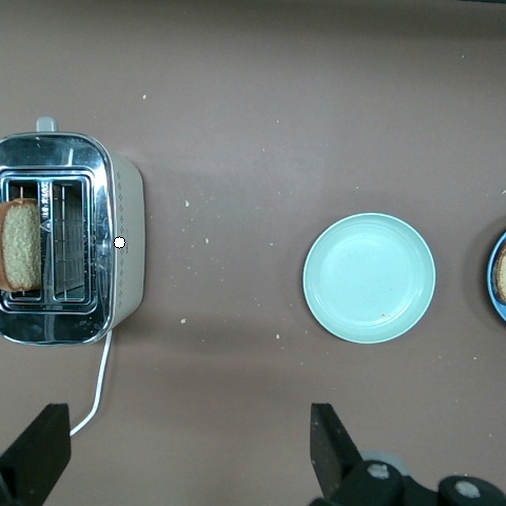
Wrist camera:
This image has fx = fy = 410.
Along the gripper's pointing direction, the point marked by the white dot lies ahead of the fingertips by 332 mm.
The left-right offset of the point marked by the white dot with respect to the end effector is 108 mm to the left.
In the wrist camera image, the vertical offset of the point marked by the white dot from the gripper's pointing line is 51 mm up.
